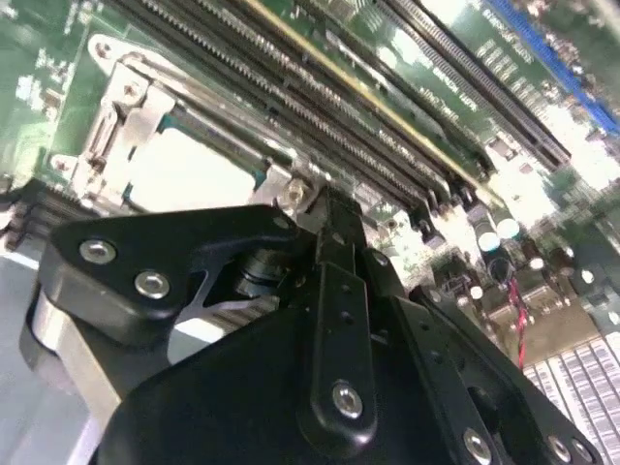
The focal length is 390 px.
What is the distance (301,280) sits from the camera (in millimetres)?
109

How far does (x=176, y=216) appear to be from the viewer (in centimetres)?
9.3

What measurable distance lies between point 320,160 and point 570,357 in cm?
13.7

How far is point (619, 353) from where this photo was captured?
150mm

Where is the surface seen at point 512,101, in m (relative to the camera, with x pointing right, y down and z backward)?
(0.066, -0.042, -0.123)

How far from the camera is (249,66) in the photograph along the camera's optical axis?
0.413ft

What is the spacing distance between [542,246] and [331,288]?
5.10 inches

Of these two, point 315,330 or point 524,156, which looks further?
point 524,156

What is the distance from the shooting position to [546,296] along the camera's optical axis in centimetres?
17.5

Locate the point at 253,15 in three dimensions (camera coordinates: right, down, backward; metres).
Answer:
(-0.017, -0.065, -0.115)

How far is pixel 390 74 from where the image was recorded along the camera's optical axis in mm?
126

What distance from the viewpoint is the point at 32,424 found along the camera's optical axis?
0.509ft

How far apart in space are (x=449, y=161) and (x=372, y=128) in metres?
0.03

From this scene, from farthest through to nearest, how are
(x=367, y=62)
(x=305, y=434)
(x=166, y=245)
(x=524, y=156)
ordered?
(x=524, y=156) → (x=367, y=62) → (x=166, y=245) → (x=305, y=434)

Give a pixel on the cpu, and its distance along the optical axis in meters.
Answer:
(185,173), 0.149 meters

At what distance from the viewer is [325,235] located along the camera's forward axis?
122 millimetres

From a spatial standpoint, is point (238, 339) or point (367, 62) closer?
point (238, 339)

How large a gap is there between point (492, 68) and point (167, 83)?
0.356ft
